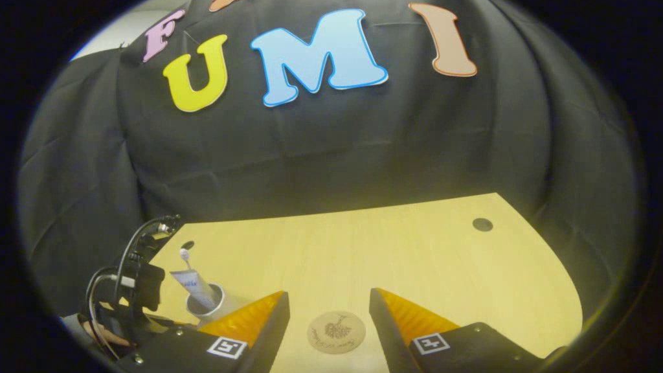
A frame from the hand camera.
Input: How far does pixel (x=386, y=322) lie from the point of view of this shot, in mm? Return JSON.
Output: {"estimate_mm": 93}
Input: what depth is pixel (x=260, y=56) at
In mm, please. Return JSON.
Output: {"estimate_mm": 479}
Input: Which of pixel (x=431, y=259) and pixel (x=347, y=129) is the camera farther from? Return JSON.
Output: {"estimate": "pixel (x=347, y=129)"}
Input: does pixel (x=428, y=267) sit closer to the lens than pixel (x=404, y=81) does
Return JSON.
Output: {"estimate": true}
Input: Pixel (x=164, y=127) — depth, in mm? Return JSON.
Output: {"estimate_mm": 595}
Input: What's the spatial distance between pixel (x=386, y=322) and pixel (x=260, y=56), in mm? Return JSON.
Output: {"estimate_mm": 704}
